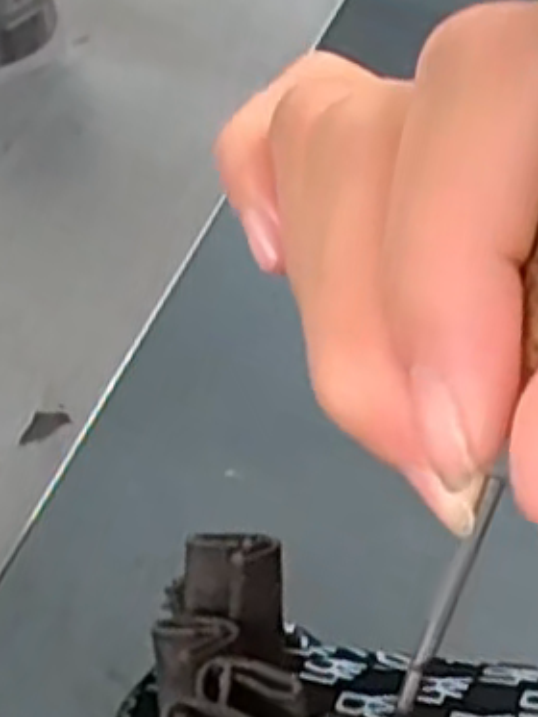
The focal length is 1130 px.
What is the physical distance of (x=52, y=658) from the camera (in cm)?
118.4

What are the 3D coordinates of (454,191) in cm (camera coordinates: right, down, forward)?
(1.8, -1.7, 11.1)

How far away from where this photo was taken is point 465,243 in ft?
0.36

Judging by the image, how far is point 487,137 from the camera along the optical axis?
11.0 centimetres

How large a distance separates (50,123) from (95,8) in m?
0.05

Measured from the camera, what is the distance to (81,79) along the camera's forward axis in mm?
363

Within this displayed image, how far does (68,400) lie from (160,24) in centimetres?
15.2

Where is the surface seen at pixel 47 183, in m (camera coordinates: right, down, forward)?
(-0.065, -0.052, 0.335)

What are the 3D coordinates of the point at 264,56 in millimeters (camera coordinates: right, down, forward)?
(-1, -98, 361)

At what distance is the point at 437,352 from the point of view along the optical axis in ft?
0.36

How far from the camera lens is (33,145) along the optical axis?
0.34 metres

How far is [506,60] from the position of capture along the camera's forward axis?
0.362 feet

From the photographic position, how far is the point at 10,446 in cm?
27.9

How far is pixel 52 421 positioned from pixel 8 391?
1.7cm

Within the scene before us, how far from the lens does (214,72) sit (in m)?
0.36

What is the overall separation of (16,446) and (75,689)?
0.97 metres

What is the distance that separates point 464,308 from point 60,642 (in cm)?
114.1

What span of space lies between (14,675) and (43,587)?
0.09 meters
